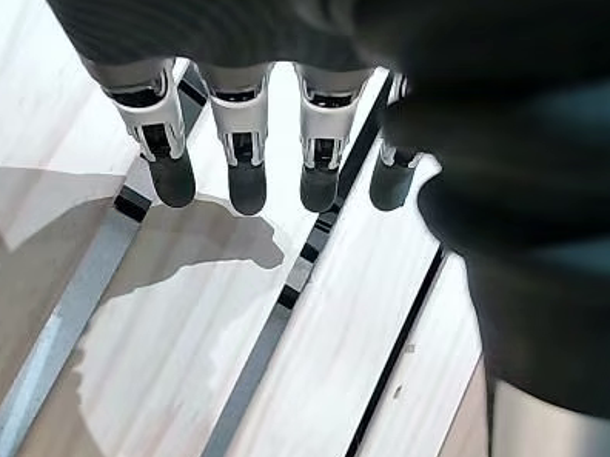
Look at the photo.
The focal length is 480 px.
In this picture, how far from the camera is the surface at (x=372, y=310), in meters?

Estimated at 0.20 meters.

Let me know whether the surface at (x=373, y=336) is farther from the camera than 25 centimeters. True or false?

false

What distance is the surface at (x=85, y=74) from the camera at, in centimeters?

About 14 centimeters.

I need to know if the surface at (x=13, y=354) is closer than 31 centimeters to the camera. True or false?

true

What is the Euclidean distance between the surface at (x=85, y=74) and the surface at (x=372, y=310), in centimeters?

Around 13 centimeters.

